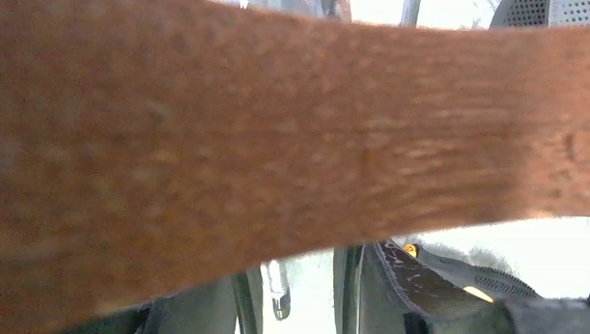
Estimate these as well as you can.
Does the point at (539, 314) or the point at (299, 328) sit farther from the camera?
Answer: The point at (299, 328).
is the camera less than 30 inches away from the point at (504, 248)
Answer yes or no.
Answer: Yes.
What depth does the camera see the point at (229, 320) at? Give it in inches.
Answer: 4 inches.
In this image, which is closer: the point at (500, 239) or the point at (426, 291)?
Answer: The point at (426, 291).
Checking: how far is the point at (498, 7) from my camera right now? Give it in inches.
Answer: 12 inches.
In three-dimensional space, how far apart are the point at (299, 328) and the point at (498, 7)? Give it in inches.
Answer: 11 inches.
